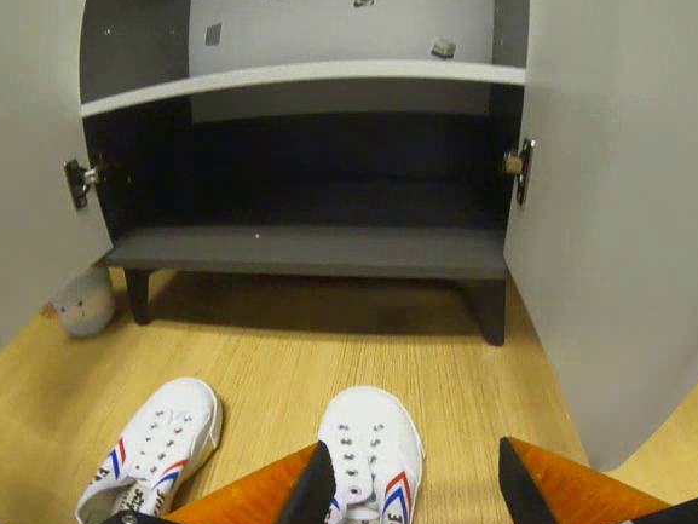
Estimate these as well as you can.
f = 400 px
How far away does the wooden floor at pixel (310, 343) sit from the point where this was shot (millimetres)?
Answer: 410 millimetres
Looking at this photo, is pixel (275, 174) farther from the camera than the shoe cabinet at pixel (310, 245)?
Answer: yes
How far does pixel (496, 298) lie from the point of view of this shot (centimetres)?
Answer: 36.8 centimetres
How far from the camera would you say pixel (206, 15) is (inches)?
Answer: 17.8 inches
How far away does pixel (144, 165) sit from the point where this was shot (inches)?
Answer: 17.6 inches
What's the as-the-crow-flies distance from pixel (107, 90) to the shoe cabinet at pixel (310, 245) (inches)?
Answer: 13.0 inches
